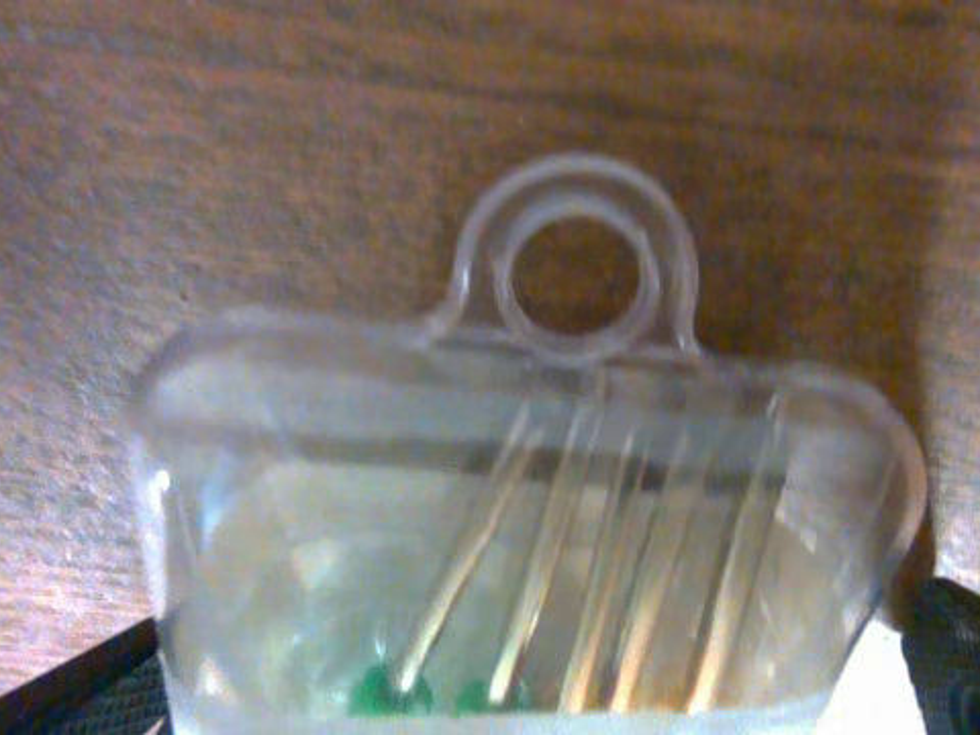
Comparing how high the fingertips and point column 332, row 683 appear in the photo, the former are higher.
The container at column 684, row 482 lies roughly 2.6 centimeters from the fingertips.
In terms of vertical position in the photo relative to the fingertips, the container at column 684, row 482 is further up.
